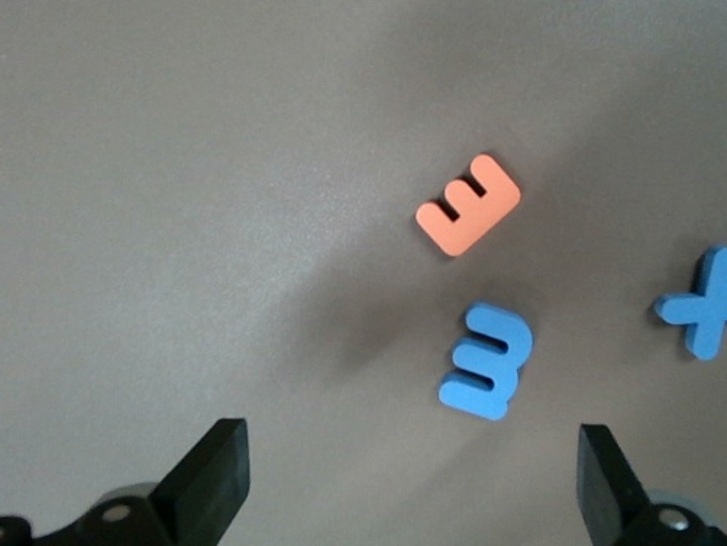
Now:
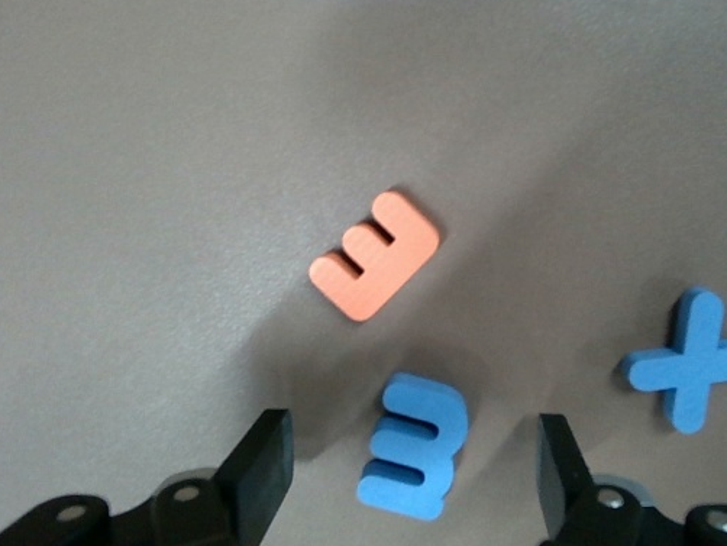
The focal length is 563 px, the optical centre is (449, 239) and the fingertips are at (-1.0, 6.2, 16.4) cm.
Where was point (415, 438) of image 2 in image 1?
[489, 353]
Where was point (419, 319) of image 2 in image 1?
[497, 258]
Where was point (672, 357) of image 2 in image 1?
[695, 298]
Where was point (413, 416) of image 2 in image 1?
[489, 334]
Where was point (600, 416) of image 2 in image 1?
[635, 345]
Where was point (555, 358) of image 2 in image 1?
[602, 296]
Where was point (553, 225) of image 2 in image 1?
[608, 188]
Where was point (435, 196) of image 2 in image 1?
[517, 160]
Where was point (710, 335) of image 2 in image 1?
[726, 282]
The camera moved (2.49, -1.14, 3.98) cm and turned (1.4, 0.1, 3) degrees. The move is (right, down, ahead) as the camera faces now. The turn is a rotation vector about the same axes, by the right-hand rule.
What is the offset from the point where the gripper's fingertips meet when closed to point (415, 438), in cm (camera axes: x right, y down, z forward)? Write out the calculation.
Match in image 1: (489, 353)
Lens distortion: small
Without the rotation = (489, 353) rotated by (-1.4, -0.1, -3) degrees = (495, 365)
Disparity in x = 495 - 415 = 80 px
Pixels from centre = 495 - 449 = 46 px
Depth = (focal length × move right - pixels from centre × move ahead) / disparity = (563 × 2.49 - 46 × 3.98) / 80 = (1401.87 - 183.08) / 80 = 1218.79 / 80 = 15.2 cm
Right of the camera = (x - centre x) × depth / focal length = (415 - 449) × 15.2 / 563 = -0.9 cm
Down from the camera = (y - centre y) × depth / focal length = (438 - 239) × 15.2 / 563 = 5.4 cm
From the fingertips = (right, down, depth) - fingertips = (-0.9, 5.4, 15.2) - (-1.0, 6.2, 16.4) = (0.1, -0.8, -1.2) cm
Is that point where the fingertips would close? yes
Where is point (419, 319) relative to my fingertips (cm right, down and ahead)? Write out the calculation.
Match in image 1: (497, 258)
Lens distortion: small
Without the rotation = (497, 258) rotated by (-1.4, -0.1, -3) degrees = (497, 269)
Disparity in x = 497 - 419 = 78 px
Pixels from centre = 497 - 449 = 48 px
Depth = (focal length × move right - pixels from centre × move ahead) / disparity = (563 × 2.49 - 48 × 3.98) / 78 = (1401.87 - 191.04) / 78 = 1210.83 / 78 = 15.5 cm
Right of the camera = (x - centre x) × depth / focal length = (419 - 449) × 15.5 / 563 = -0.8 cm
Down from the camera = (y - centre y) × depth / focal length = (319 - 239) × 15.5 / 563 = 2.2 cm
From the fingertips = (right, down, depth) - fingertips = (-0.8, 2.2, 15.5) - (-1.0, 6.2, 16.4) = (0.2, -4.0, -0.9) cm
Is that point where the fingertips would close? no
